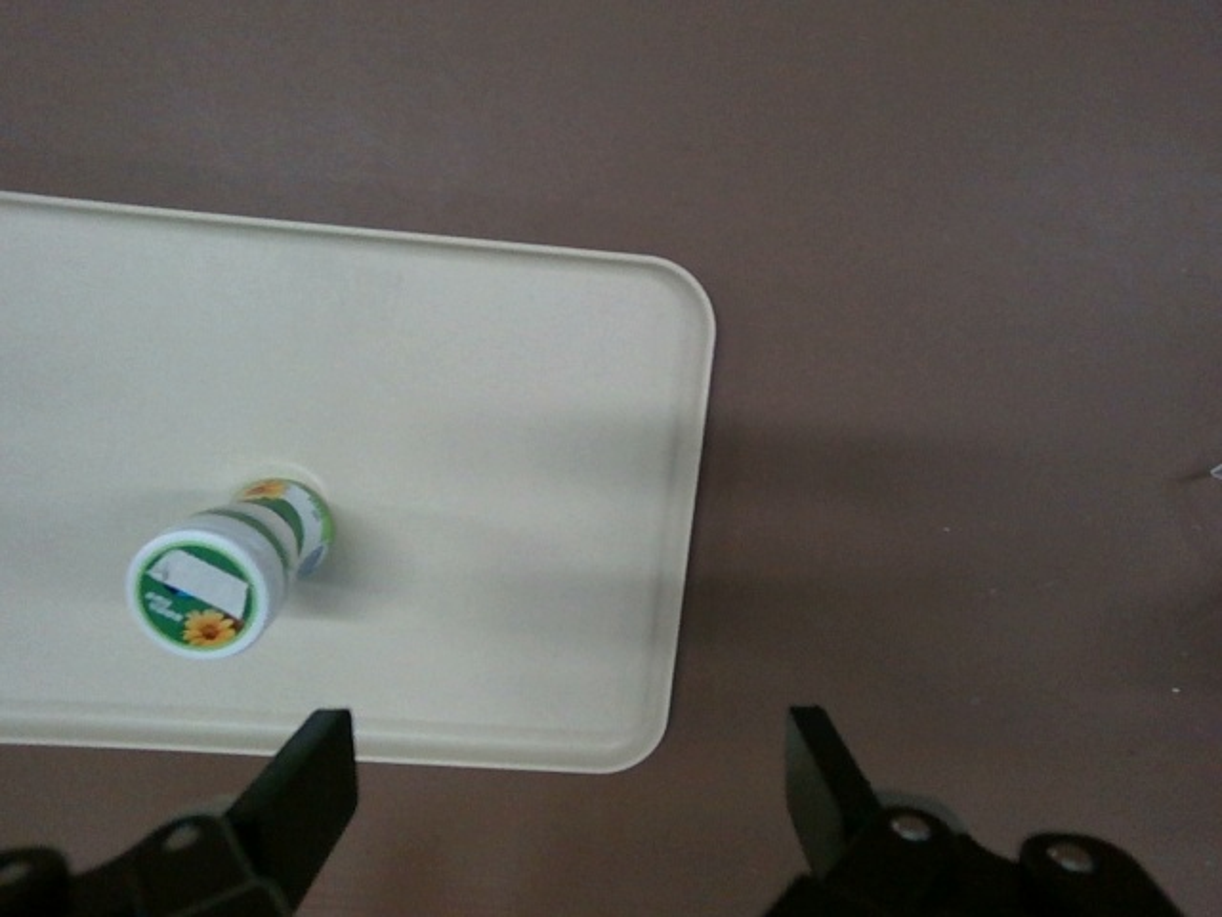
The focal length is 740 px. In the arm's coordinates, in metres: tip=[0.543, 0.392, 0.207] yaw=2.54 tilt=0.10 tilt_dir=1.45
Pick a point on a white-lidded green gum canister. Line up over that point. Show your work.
White-lidded green gum canister: pixel (210, 581)
Spot straight below the gripper: (582, 475)
Offset right in the image ≈ -0.142 m
Offset up in the image ≈ -0.017 m
Image right, in the arm's axes = (cos(yaw), sin(yaw)) = (cos(2.54), sin(2.54)) = (-0.824, 0.566)
Image up, in the arm's axes = (-sin(yaw), cos(yaw)) = (-0.566, -0.824)
Move = offset right × image right + offset up × image up = -0.142 × (-0.824, 0.566) + (-0.017) × (-0.566, -0.824) = (0.127, -0.066) m
Goal = tip + move = (0.543, 0.392) + (0.127, -0.066) = (0.670, 0.326) m
Distance to move = √(0.127² + (-0.066)²) = 0.143 m
Lined up to begin with (within 0.02 m)? 0.143 ≥ 0.02, so no
